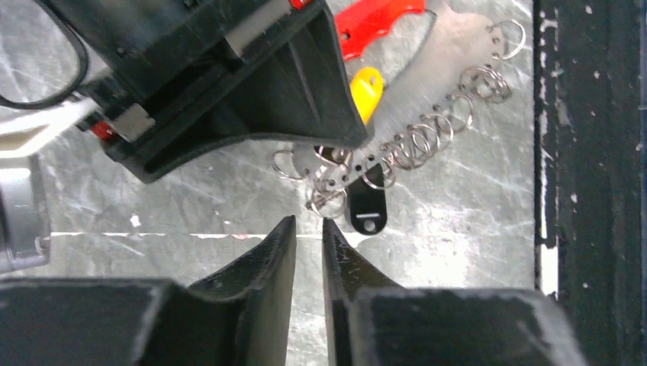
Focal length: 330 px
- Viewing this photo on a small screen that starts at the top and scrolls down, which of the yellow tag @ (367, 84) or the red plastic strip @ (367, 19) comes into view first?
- The red plastic strip.
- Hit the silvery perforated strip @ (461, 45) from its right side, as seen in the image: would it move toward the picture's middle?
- Yes.
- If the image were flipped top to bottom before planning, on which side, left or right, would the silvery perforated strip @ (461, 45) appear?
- Right.
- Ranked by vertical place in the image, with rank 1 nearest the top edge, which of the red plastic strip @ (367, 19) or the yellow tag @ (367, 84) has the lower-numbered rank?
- The red plastic strip.
